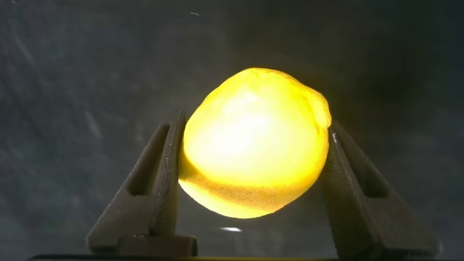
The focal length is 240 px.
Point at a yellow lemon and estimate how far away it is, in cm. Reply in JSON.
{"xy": [255, 147], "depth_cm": 9.6}
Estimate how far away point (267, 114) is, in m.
0.10
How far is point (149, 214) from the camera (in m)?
0.08
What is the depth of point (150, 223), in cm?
7.4
